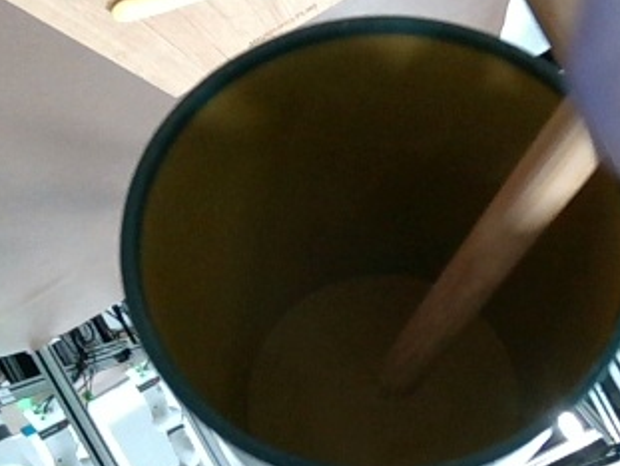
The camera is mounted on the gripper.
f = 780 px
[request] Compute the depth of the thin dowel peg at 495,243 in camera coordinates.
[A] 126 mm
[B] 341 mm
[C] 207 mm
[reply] [A]
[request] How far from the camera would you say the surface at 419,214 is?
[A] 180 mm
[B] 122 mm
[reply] [A]
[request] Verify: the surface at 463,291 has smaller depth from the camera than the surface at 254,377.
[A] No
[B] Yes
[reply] [B]
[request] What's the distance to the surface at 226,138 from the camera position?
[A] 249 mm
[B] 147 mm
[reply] [B]
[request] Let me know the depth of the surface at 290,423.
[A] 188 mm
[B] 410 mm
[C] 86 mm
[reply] [A]
